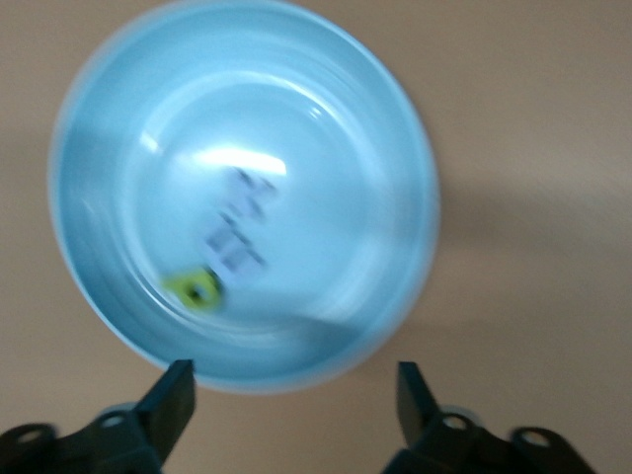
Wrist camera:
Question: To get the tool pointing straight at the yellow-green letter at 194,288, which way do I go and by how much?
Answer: Needs 62 millimetres to the left and 29 millimetres up to point at the yellow-green letter at 194,288.

